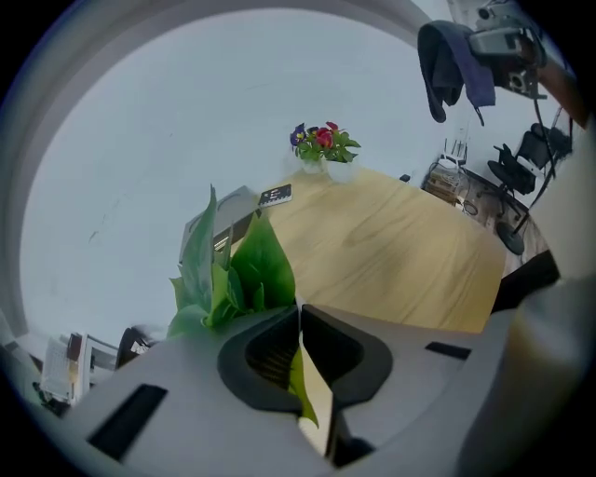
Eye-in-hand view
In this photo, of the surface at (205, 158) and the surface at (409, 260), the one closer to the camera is the surface at (409, 260).
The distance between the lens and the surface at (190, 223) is 38.6 centimetres.
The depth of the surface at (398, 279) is 18.8 centimetres.
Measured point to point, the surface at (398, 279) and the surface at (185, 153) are 56.1 centimetres apart.
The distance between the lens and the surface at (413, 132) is 63.8 centimetres.
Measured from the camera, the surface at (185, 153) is 28.8 centimetres away.
